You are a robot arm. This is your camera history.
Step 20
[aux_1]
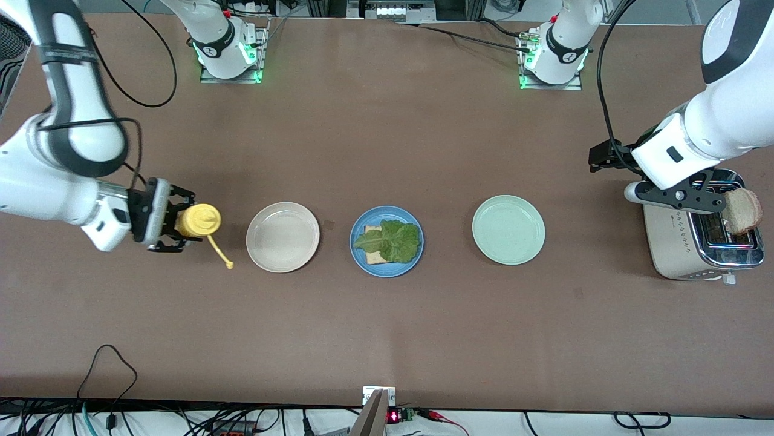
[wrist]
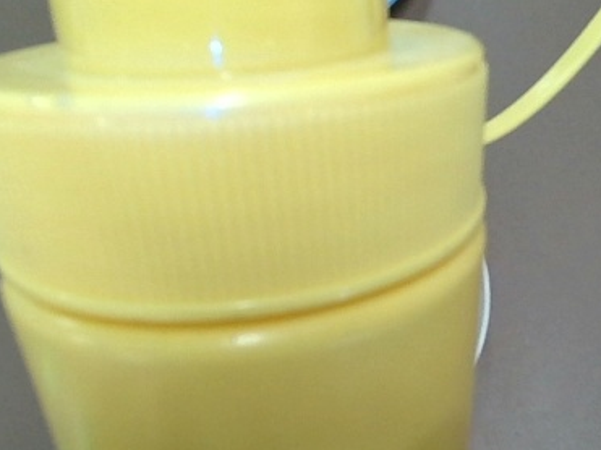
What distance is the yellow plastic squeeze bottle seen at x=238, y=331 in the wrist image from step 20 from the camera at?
66mm.

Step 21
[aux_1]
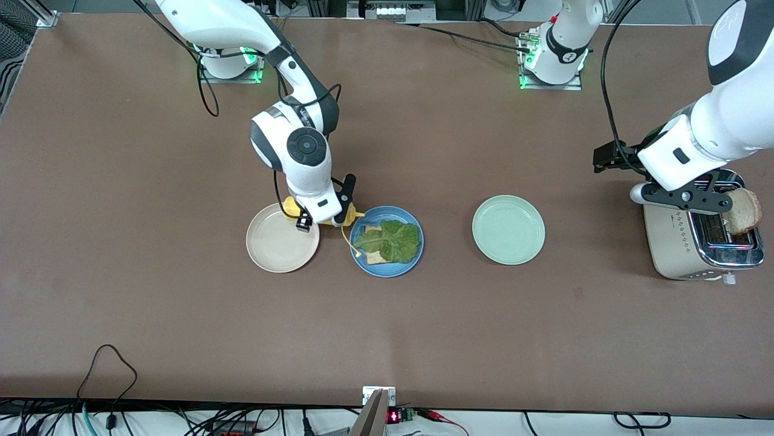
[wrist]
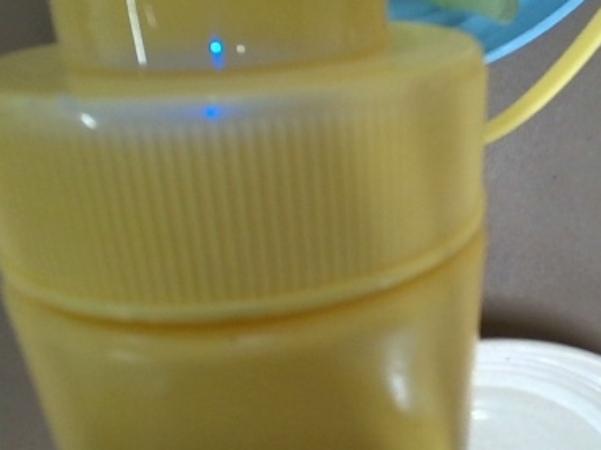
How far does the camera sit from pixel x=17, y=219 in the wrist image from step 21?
69mm.

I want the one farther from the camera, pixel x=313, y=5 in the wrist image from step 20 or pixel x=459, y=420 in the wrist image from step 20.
Pixel x=459, y=420 in the wrist image from step 20.

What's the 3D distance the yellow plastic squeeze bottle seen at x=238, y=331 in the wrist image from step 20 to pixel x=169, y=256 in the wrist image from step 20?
10mm.

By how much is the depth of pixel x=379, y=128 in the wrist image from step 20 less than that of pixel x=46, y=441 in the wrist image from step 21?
182mm.

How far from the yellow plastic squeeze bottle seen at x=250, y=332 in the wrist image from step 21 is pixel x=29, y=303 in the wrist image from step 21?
25mm.

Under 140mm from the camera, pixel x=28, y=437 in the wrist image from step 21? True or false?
False.

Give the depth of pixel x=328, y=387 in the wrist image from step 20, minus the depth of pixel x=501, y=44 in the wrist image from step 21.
-115mm.

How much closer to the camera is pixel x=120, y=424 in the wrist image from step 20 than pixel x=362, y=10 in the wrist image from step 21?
23mm.

